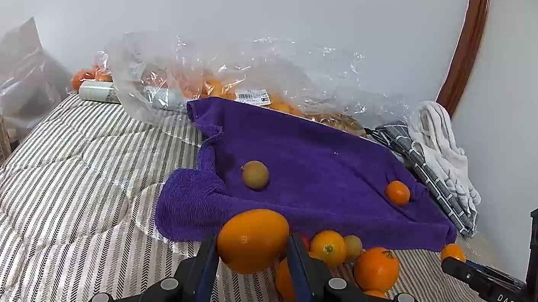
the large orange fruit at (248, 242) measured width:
37 millimeters
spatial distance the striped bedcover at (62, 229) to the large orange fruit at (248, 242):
145 millimeters
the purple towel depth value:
296 millimeters
